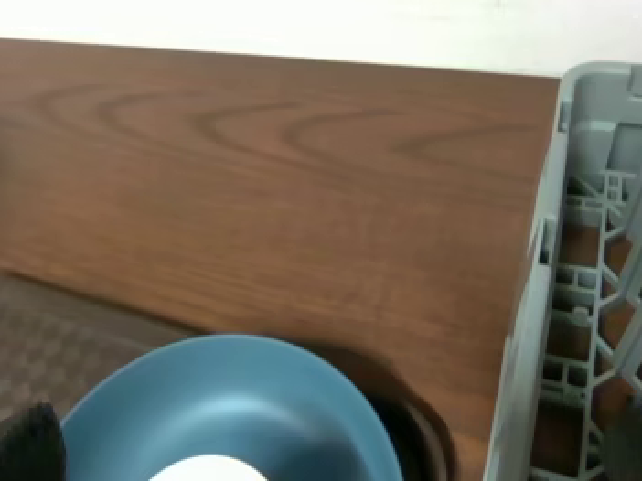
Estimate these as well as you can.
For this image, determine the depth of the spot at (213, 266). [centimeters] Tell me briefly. Looking through the camera, the spot at (213, 266) is about 44.5 cm away.
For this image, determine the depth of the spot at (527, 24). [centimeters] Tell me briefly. Looking through the camera, the spot at (527, 24) is about 48.0 cm away.
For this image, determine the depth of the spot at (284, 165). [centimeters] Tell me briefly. Looking through the camera, the spot at (284, 165) is about 49.8 cm away.
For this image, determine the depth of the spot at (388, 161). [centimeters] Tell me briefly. Looking through the camera, the spot at (388, 161) is about 48.1 cm away.
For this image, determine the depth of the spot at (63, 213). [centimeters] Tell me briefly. Looking through the camera, the spot at (63, 213) is about 50.8 cm away.
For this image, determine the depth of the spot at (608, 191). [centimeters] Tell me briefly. Looking through the camera, the spot at (608, 191) is about 40.4 cm away.
